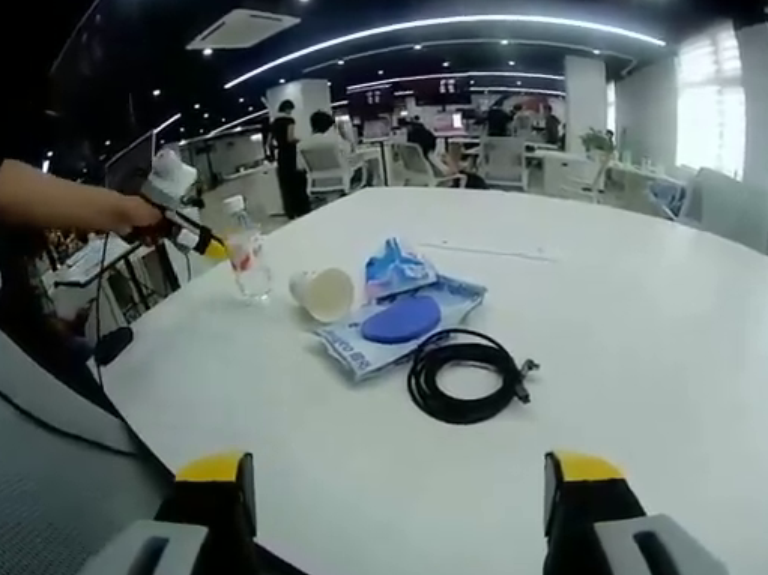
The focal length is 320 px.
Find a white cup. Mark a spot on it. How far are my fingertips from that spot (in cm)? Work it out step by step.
Where the fingertips would meet: at (423, 449), depth ≈ 12.8 cm
White cup: at (326, 290), depth ≈ 40.5 cm
Ahead = object depth - fingertip depth = 40.5 - 12.8 = 27.7 cm
Right of the fingertips ≈ -10.3 cm
Down from the fingertips ≈ -9.5 cm
Distance = √(ahead² + right² + down²) = √(27.7² + (-10.3)² + (-9.5)²) = 31.0 cm
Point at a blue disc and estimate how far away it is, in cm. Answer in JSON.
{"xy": [408, 319], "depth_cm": 39.0}
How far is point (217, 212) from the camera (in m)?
4.656
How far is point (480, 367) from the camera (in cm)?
32.6
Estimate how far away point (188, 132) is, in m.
4.286
